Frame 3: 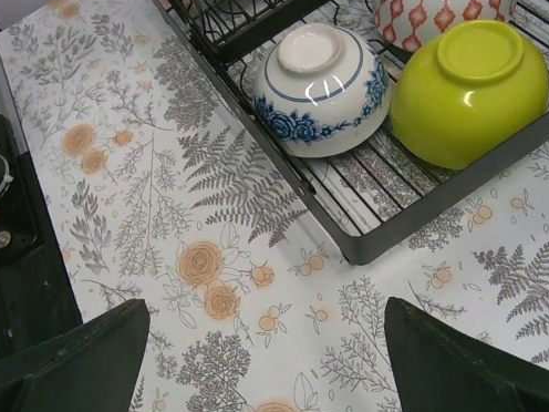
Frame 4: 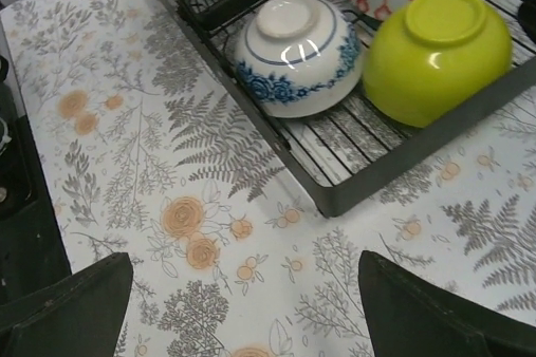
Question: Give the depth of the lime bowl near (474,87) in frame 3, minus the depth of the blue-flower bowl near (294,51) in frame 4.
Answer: -4.5 centimetres.

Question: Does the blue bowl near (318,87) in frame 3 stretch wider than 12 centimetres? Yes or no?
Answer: No.

